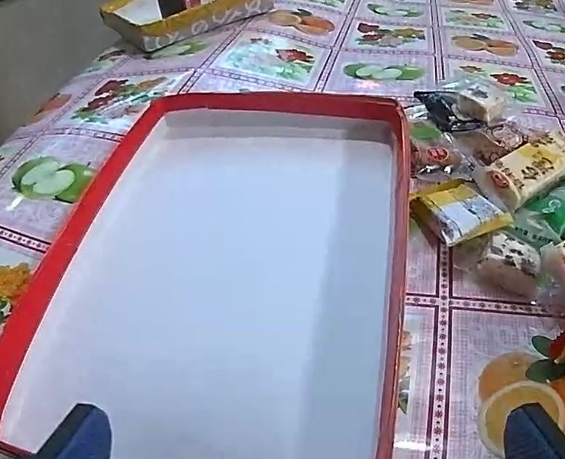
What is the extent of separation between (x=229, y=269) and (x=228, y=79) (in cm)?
25.8

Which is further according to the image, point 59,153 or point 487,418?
point 59,153

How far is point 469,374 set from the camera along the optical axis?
0.712 ft

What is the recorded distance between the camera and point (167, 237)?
298mm

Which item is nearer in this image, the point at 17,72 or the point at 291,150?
the point at 291,150

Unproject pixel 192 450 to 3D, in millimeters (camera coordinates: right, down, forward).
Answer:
(-44, 104, 205)

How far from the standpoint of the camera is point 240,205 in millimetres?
309

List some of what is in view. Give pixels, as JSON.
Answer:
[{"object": "red tray", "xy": [389, 263]}]

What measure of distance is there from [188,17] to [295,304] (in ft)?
1.373

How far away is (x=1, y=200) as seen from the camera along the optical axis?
14.59 inches

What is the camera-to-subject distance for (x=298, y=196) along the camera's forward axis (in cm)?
30.9

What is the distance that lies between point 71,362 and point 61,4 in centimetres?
175.5

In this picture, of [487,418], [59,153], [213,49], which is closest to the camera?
[487,418]

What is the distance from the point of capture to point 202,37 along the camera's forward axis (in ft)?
1.783

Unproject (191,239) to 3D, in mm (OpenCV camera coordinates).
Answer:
(-58, 6, 295)

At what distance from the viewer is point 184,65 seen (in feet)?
1.616

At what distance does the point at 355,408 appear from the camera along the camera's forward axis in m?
0.212

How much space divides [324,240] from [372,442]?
0.125 meters
